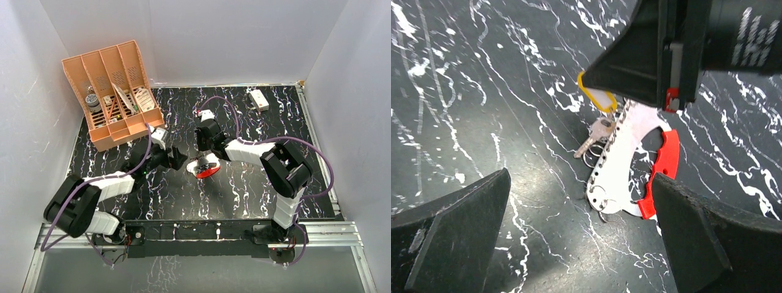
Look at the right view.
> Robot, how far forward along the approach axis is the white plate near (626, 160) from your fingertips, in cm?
7.7
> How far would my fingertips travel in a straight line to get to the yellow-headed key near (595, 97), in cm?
10.8
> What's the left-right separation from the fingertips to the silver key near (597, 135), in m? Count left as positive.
-0.018
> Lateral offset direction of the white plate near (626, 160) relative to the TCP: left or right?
right
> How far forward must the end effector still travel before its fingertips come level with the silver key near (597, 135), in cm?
9.6
